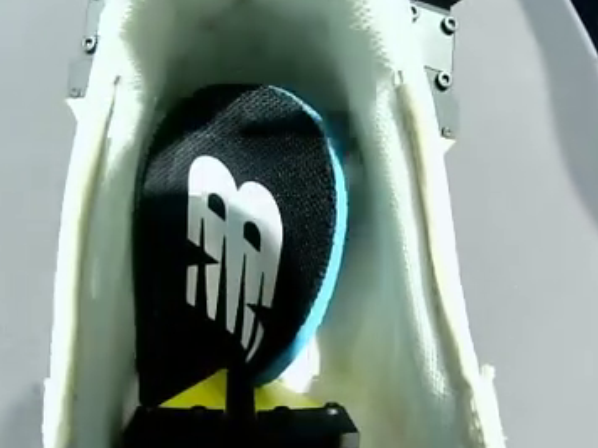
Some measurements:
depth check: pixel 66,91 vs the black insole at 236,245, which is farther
pixel 66,91
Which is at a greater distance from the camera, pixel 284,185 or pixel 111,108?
pixel 284,185
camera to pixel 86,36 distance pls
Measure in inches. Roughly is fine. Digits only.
4
